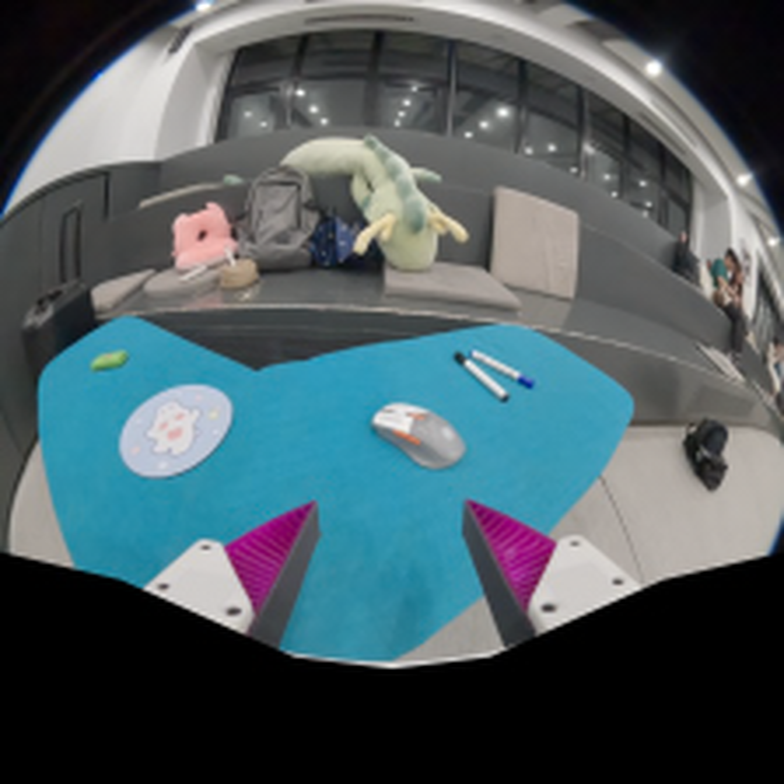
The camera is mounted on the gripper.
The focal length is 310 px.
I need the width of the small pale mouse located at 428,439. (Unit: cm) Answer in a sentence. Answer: The estimated width of the small pale mouse located at 428,439 is 5.7cm.
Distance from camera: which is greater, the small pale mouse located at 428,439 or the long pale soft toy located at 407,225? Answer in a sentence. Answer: In this photo, of the small pale mouse located at 428,439 and the long pale soft toy located at 407,225, the more distant one is the long pale soft toy.
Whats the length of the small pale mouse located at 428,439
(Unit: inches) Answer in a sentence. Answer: From one end to the other, the small pale mouse located at 428,439 is roughly 4.5in.
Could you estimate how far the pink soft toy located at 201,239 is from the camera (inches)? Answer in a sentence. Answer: The pink soft toy located at 201,239 sits 40.5in from the camera.
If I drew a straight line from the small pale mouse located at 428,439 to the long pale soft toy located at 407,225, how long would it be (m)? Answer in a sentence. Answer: The Euclidean distance from the small pale mouse located at 428,439 to the long pale soft toy located at 407,225 measures 0.804m.
